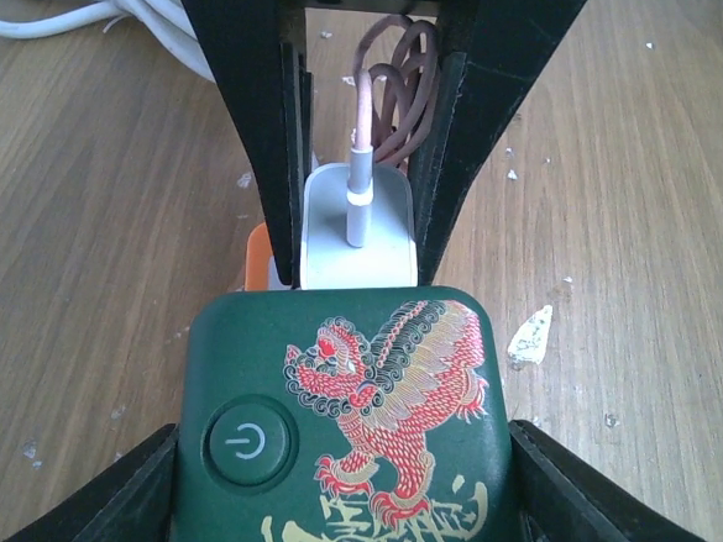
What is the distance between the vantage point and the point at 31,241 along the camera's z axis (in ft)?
0.623

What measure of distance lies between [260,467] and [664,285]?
19.2 centimetres

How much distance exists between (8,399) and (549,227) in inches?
8.61

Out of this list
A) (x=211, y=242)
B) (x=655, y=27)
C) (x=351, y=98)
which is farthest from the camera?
(x=655, y=27)

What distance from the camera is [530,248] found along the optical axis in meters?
0.206

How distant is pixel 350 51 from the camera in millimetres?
252

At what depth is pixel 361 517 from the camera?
73mm

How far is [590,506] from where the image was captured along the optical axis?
64 mm

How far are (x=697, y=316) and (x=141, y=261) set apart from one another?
0.224m

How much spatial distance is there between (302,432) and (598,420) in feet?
0.455

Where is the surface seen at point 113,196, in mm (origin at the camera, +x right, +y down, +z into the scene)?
(-105, -31, 202)

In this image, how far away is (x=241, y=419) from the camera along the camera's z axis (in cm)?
7.7

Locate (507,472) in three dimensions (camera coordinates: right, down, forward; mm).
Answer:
(23, 32, 77)

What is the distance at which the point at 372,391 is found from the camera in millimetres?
81

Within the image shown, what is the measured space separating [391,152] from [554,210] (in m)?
0.117

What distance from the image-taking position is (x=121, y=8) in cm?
23.7

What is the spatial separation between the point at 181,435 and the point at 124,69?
219 mm

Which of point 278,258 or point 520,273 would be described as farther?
point 520,273

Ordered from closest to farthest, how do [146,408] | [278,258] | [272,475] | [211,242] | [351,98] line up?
[272,475]
[278,258]
[146,408]
[211,242]
[351,98]

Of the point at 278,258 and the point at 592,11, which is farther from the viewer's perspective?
the point at 592,11

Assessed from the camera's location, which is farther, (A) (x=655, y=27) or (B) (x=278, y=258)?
(A) (x=655, y=27)

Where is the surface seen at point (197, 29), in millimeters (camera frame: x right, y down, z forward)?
(-30, -44, 88)

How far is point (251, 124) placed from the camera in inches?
3.91
